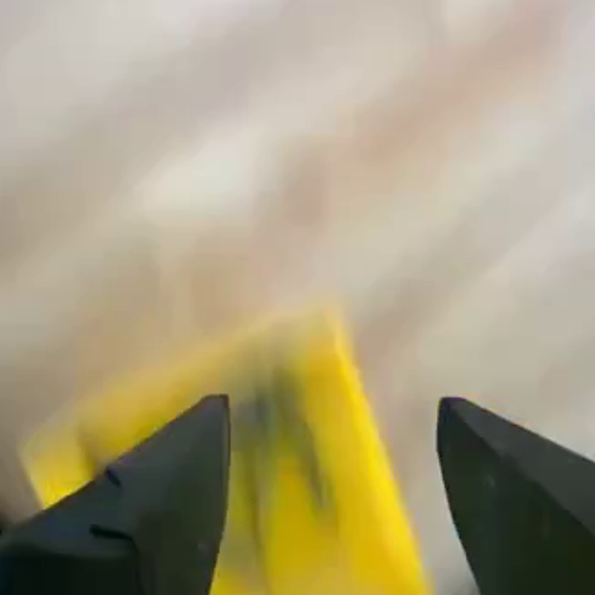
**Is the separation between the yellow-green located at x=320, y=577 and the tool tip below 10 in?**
yes

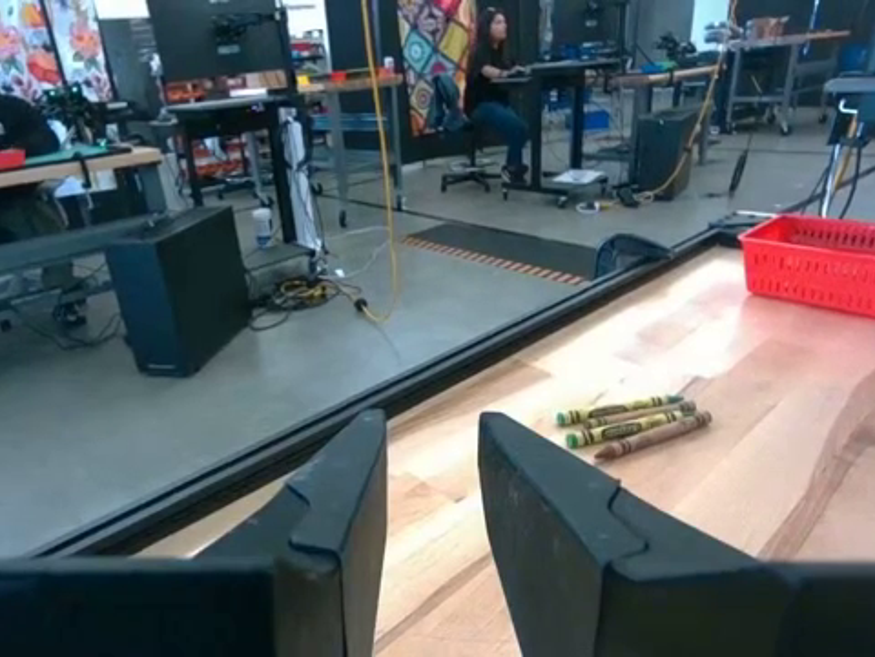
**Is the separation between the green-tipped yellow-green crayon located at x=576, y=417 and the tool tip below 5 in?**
no

